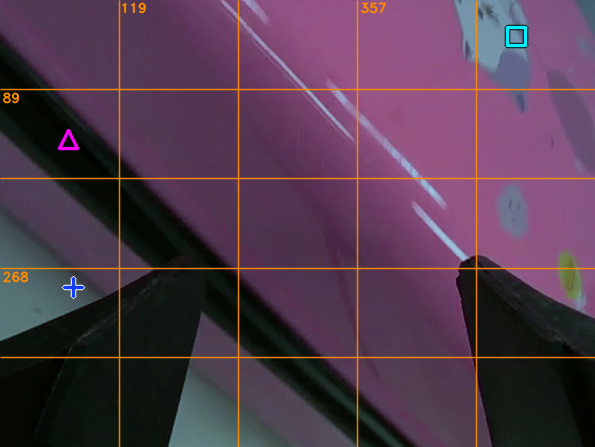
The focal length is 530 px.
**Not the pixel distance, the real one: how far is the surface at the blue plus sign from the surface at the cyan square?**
30.6 cm

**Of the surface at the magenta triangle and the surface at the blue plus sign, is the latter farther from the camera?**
yes

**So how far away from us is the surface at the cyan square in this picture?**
31.0 cm

